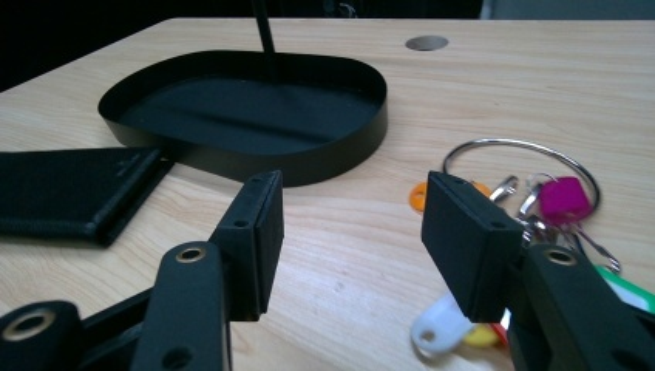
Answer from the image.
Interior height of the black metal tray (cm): 3 centimetres
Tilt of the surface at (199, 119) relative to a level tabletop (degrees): 3°
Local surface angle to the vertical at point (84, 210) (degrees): 89°
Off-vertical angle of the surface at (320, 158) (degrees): 2°
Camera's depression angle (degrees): 41°
